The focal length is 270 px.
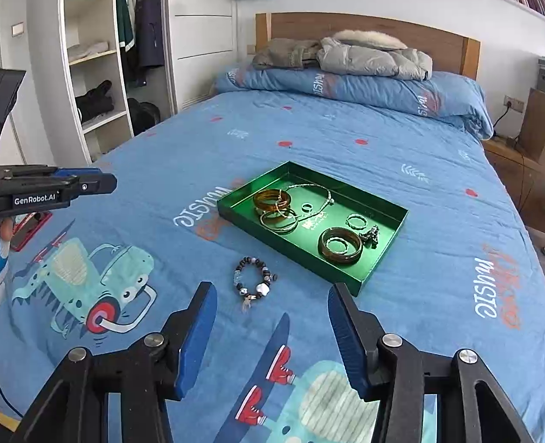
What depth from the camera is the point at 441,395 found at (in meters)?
0.062

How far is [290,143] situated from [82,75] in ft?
5.184

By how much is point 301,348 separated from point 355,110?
3.620ft

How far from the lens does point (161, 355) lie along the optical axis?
7.4cm

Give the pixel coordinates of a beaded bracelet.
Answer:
(255, 279)

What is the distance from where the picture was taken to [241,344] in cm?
31.6

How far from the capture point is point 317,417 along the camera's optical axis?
24.3cm

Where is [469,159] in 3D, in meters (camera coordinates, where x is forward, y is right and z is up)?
(0.794, 0.737, 0.228)

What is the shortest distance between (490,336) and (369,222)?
31.3 cm

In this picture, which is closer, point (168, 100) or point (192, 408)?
point (192, 408)

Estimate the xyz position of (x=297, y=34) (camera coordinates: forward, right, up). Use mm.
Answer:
(1554, 178, 1305)

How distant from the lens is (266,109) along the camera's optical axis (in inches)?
43.56

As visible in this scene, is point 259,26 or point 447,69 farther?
point 259,26

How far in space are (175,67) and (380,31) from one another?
1328mm

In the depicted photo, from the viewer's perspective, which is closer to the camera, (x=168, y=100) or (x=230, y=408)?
(x=230, y=408)

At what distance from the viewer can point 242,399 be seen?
261 millimetres

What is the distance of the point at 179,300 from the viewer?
14.61 inches

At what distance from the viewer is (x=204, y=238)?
1.538ft
